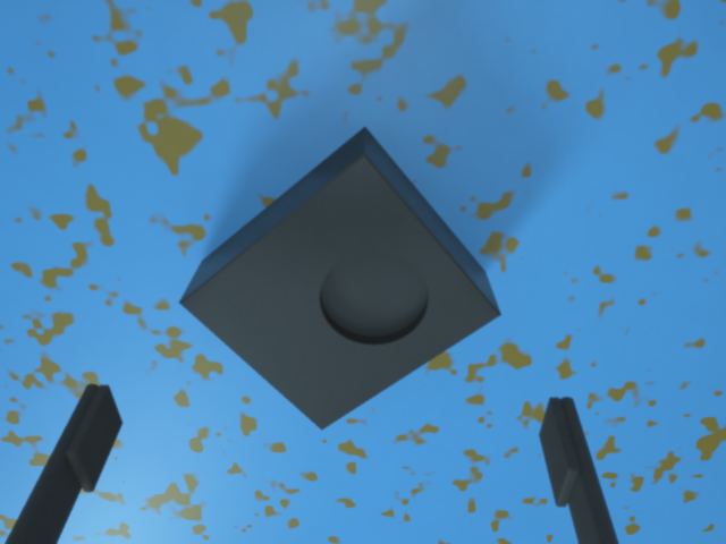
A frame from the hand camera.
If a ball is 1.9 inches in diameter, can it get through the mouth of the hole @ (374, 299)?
No
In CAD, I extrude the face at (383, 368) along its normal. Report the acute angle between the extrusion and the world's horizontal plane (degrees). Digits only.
90
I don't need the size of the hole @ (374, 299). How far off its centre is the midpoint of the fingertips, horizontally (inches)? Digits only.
0.6
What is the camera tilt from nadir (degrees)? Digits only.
28
